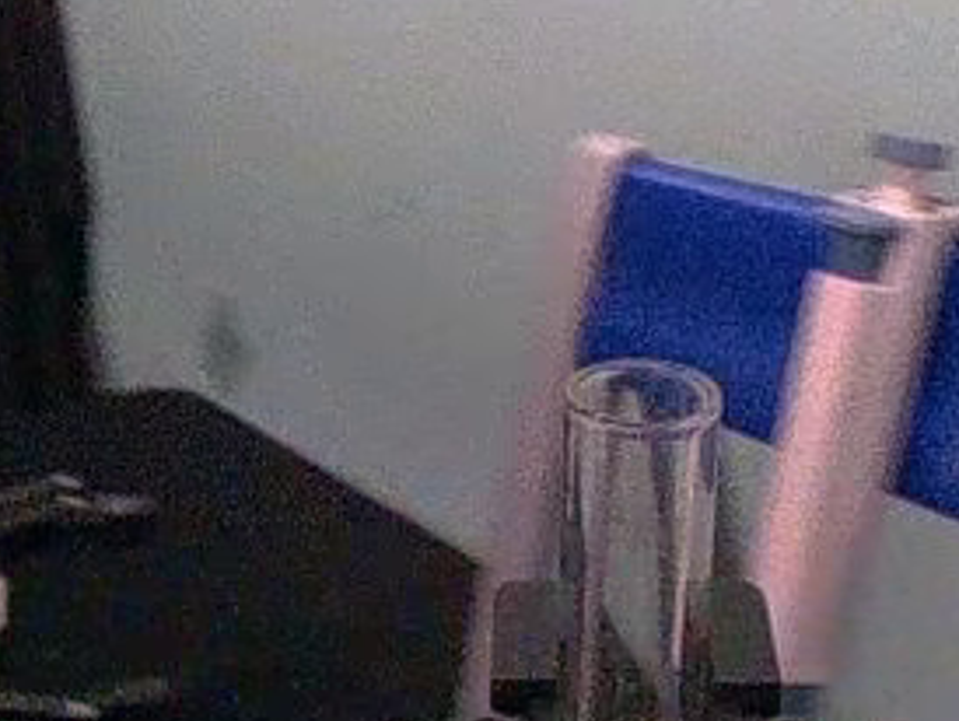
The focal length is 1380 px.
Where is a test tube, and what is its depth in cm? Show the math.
Location: (624, 694)
Opposite edges: (568, 627), (701, 633)
Size in the image = √((701 - 568)² + (633 - 627)²) = 133 px
Real size ≈ 1.4 cm
Depth = focal length × real size / size in the image = 1380 × 1.4 / 133 = 14.5 cm
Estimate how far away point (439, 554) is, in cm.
72.9
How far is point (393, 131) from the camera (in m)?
0.716
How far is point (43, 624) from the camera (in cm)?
67.0
